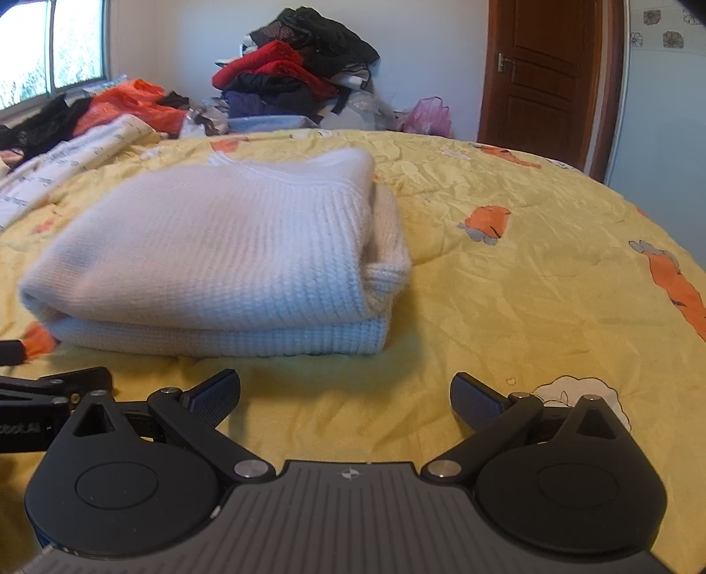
Can you see a brown door? (yes/no) yes
What's the as-the-crow-flies distance from the point at x=563, y=226 to the point at x=313, y=414? In centimetres, please. The distance is about 34.7 cm.
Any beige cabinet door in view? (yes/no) no
